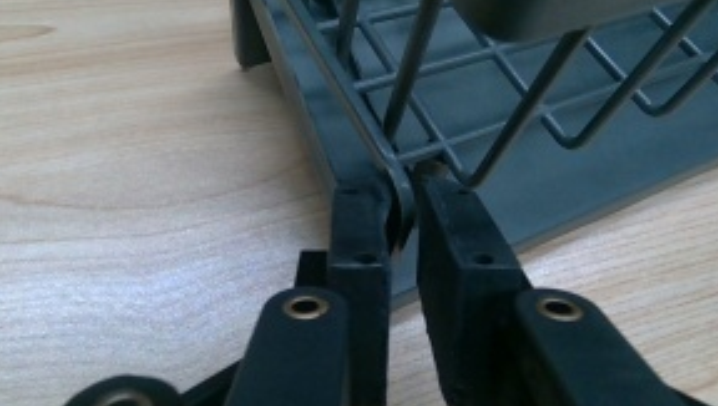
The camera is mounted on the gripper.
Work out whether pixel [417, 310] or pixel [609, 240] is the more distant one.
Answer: pixel [609, 240]
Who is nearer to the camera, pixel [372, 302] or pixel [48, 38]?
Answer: pixel [372, 302]
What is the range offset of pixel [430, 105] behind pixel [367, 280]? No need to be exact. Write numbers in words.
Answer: seven centimetres
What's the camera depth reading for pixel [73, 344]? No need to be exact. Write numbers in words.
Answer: thirteen centimetres
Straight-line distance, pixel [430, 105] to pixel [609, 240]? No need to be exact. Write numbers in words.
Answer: seven centimetres
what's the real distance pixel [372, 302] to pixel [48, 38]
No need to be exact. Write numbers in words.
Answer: fifteen centimetres
